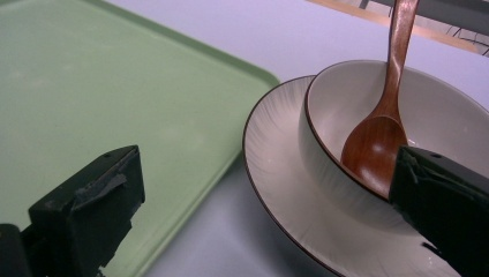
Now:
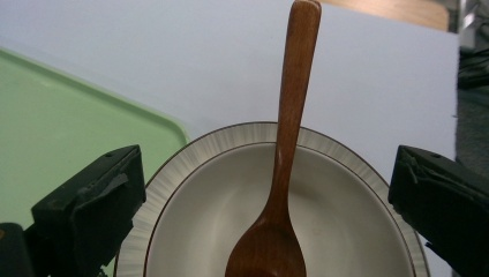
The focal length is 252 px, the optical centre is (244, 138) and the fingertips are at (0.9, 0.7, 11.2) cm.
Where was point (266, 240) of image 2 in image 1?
[378, 130]
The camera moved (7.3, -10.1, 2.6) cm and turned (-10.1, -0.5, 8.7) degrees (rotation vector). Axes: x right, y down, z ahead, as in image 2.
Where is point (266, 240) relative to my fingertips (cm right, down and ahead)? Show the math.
Same point in image 1: (378, 130)
Lens distortion: small
Corrected for the turn = (378, 130) rotated by (10.1, 0.5, -8.7) degrees = (378, 64)
Parallax in y = 64 - 240 = -176 px
Pixels from centre = 64 - 138 = -74 px
Depth = (focal length * move down - pixels from centre * move ahead) / parallax = (252 * (-10.1) - (-74) * 2.6) / (-176) = (-2545.2 - (-192.4)) / (-176) = -2352.8 / (-176) = 13.4 cm
Right of the camera = (x - centre x) * depth / focal length = (266 - 244) * 13.4 / 252 = 1.2 cm
Down from the camera = (y - centre y) * depth / focal length = (240 - 138) * 13.4 / 252 = 5.4 cm
From the fingertips = (right, down, depth) - fingertips = (1.2, 5.4, 13.4) - (0.9, 0.7, 11.2) = (0.3, 4.7, 2.2) cm
Between the fingers? no
